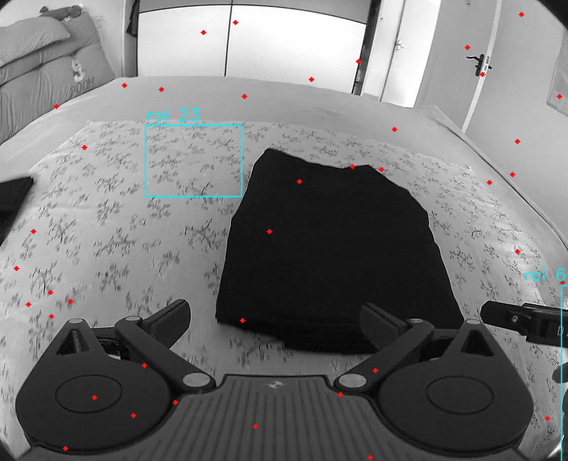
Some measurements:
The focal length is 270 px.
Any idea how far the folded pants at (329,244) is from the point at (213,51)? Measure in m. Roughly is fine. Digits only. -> 1.59
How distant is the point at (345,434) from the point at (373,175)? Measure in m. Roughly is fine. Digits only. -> 0.39
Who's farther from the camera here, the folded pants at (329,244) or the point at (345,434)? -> folded pants at (329,244)
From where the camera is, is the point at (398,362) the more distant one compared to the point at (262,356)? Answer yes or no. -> No.
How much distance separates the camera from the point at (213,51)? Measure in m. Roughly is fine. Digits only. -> 1.25
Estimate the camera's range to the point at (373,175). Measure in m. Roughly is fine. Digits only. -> 0.38
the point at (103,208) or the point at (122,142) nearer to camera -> point at (103,208)
